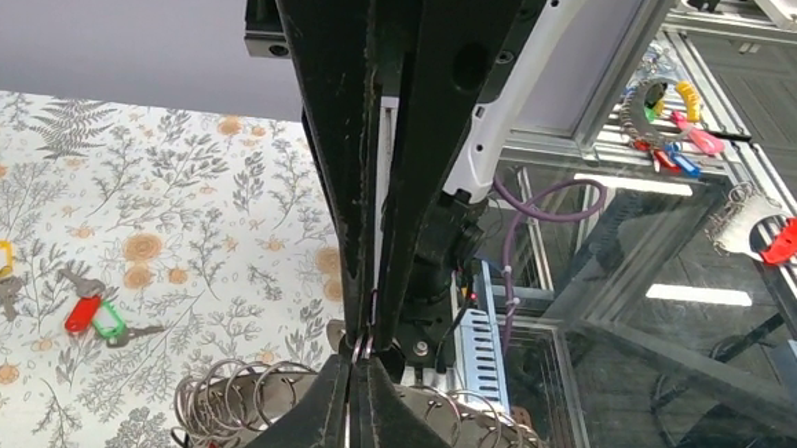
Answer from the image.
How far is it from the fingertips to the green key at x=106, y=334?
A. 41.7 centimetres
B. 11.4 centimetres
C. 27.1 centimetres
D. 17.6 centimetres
A
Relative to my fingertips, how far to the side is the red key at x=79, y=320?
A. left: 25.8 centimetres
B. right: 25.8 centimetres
A
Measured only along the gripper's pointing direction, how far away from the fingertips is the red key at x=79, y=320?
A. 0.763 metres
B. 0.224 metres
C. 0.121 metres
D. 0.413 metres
B
